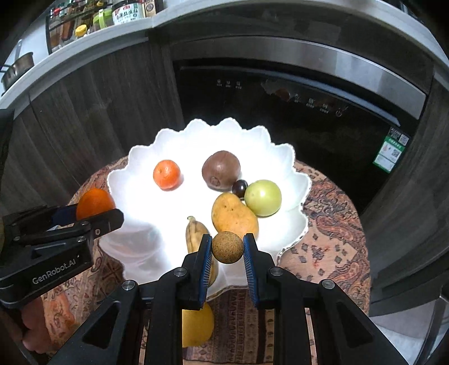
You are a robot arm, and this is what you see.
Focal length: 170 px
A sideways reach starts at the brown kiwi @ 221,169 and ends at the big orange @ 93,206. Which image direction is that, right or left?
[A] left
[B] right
[A]
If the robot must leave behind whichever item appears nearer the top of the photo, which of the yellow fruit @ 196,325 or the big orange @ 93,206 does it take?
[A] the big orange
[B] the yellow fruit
[B]
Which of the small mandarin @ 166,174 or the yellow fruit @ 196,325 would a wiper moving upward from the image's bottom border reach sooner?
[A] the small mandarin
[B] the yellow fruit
[B]
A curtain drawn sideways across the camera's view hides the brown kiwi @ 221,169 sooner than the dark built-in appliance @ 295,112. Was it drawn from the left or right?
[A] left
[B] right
[A]
